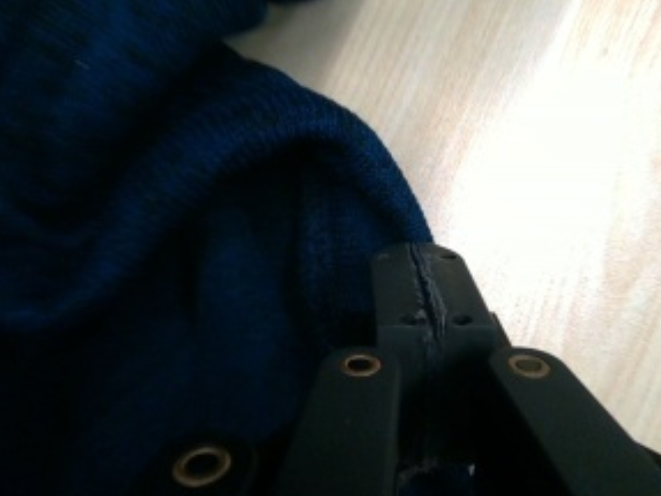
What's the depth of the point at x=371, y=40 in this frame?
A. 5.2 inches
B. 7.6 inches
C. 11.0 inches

A

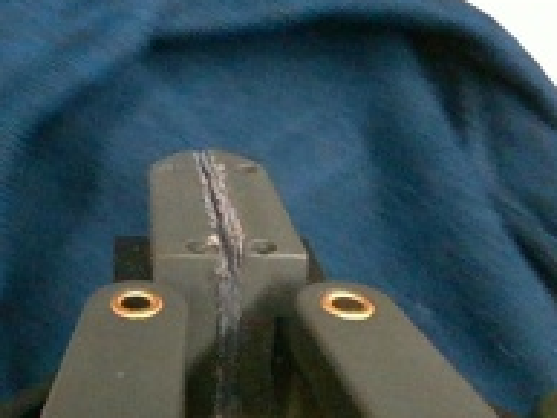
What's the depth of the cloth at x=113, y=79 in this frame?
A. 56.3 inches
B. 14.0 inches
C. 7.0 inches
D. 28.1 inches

C

